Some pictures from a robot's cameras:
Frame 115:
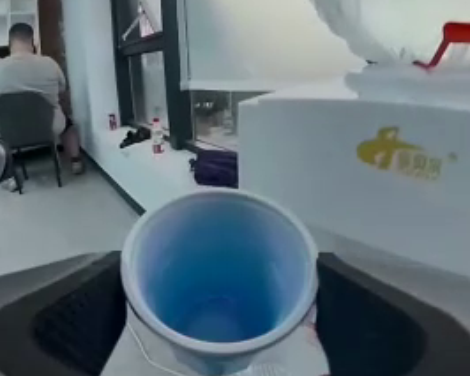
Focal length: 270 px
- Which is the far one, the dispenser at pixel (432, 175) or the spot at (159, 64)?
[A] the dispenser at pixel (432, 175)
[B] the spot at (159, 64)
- [B]
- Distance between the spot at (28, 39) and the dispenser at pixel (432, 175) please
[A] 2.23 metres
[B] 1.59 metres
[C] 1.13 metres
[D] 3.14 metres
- [A]
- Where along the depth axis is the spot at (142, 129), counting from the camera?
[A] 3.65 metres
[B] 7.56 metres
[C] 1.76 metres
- [C]
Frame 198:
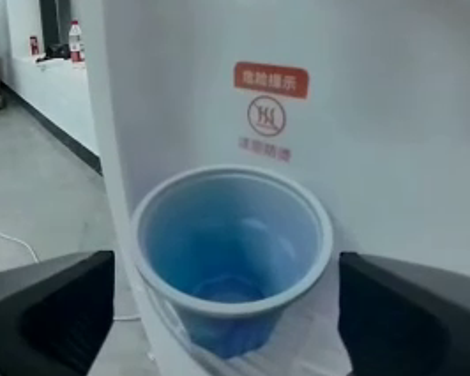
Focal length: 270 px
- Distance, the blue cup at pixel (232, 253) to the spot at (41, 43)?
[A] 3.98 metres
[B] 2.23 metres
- [B]
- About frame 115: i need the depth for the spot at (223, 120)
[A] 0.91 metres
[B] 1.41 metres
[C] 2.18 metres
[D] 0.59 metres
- [B]
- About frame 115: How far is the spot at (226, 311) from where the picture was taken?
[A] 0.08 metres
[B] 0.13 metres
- [B]
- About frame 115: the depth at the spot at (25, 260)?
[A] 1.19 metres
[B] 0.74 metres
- [A]
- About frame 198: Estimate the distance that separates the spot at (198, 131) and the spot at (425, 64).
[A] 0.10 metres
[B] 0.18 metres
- [A]
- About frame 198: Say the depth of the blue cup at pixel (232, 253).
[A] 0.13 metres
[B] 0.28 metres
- [A]
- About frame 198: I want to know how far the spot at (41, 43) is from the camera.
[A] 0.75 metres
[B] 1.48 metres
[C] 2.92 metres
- [B]
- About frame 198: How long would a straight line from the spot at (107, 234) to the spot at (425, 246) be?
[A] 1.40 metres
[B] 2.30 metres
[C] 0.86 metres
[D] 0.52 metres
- [C]
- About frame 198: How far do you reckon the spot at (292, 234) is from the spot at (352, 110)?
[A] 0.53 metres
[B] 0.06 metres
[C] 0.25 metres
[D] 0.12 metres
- [B]
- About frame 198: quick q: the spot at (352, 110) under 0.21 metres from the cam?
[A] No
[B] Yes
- [B]
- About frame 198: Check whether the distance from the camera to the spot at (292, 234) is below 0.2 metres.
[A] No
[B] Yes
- [B]
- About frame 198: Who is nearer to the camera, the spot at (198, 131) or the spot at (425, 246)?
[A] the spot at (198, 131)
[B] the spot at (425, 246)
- [B]
